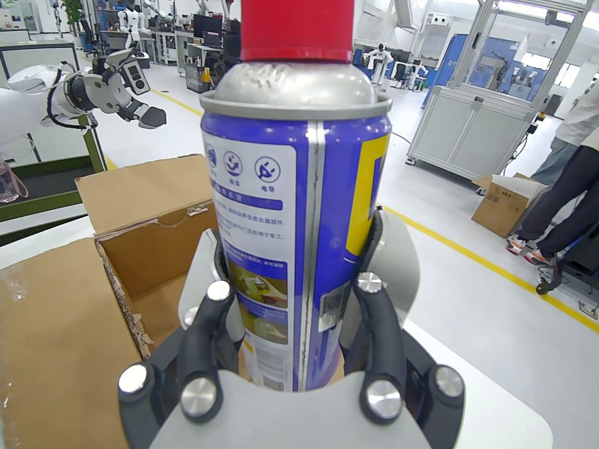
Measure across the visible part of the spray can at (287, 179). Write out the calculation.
Physical span ≈ 5.6 cm
Endpoints: (210, 179), (380, 179)
Span in the image = 380 − 210 = 170 px
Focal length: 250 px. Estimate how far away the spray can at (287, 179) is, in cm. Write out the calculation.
Depth = focal length × physical span / span in the image = 250 × 5.6 / 170 = 8.2 cm
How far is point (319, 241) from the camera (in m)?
0.081
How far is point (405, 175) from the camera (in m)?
2.627
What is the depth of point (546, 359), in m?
1.121
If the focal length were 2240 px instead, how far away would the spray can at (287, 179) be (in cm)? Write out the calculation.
Depth = focal length × physical span / span in the image = 2240 × 5.6 / 170 = 73.8 cm
